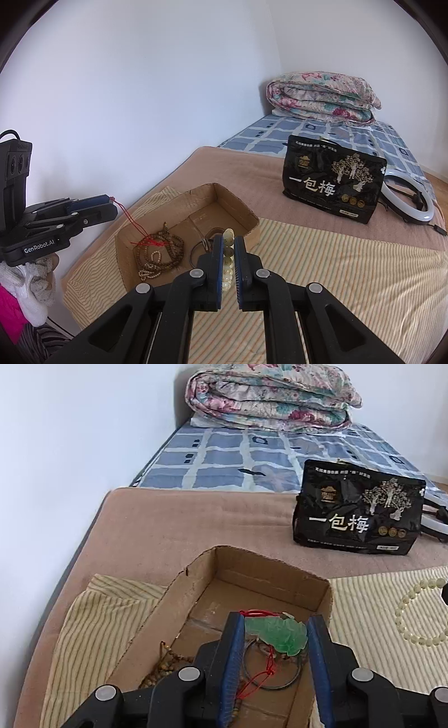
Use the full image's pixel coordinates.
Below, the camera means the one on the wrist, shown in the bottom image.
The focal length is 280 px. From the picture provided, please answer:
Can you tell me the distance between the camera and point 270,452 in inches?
34.24

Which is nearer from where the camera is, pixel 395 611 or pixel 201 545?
pixel 395 611

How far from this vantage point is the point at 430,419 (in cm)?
135.0

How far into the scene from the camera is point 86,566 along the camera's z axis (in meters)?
0.423

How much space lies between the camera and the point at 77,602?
1.170 feet

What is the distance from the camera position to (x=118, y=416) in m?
0.571

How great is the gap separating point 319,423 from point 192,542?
2.976 feet

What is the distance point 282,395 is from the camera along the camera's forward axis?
3.313 feet

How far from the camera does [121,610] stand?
35.6 centimetres

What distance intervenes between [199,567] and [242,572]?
0.061m

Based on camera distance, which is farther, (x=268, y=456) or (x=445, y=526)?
(x=268, y=456)

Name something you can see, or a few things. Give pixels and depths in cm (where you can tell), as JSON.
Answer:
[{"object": "dark bangle", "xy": [272, 673]}, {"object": "green jade pendant", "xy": [278, 633]}, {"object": "folded floral quilt", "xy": [272, 394], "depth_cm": 101.0}, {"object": "open cardboard box", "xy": [164, 614], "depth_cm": 30.1}]

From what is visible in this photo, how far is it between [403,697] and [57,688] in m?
0.350

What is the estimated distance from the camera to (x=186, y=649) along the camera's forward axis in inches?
12.25

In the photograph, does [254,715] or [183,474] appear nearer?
[254,715]

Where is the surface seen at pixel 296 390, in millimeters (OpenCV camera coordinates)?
(269, -643, 988)

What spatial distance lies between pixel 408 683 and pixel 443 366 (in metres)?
1.965

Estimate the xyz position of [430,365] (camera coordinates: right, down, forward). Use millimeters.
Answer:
(1234, -1187, 1117)
